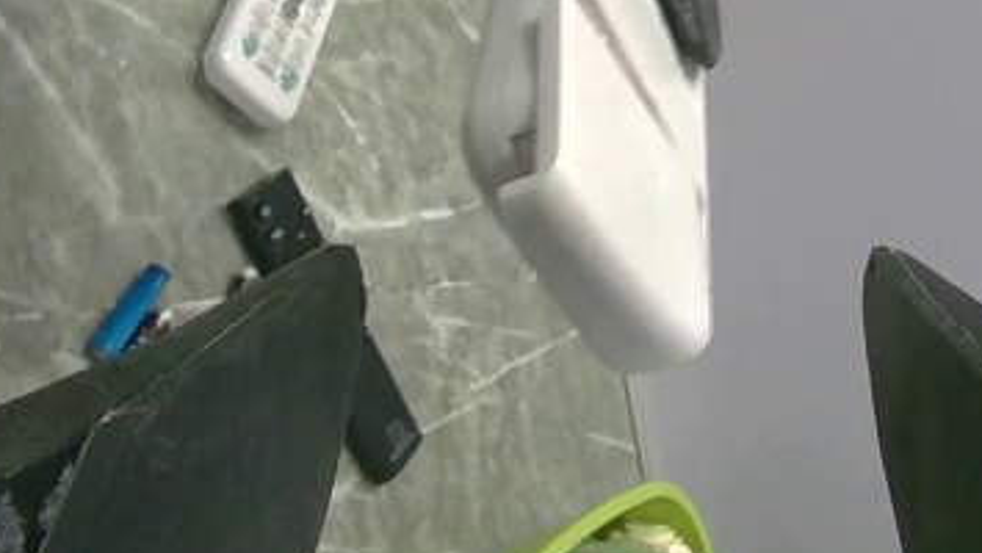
Q: How far laterally do the gripper fingers have to travel to be aligned with the remote control at x=266, y=45? [mm] Roughly is fine. Return JSON. Use signs: + is right.
A: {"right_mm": -168}
Q: What left-right shift would put the TCP in line with the black remote at x=272, y=217? [mm] Roughly is fine. Return JSON. Positive means right.
A: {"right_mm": -161}
Q: Would the gripper still be short of the blue battery after advancing 80 millimeters in the direction it points? Return JSON.
A: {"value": true}
Q: How far across, left or right, is the blue battery from the jaws? [mm] Roughly is fine. Return JSON. Positive means right.
A: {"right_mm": -194}
Q: Robot, how far forward along the tool axis is the remote control at x=266, y=45 from your fingertips? [mm] Roughly is fine. Return JSON.
A: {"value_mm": 266}
Q: Along the line the hand is pointing, how far ahead of the fingertips does the black remote at x=272, y=217 lie? [mm] Roughly is fine. Return JSON.
A: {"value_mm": 199}
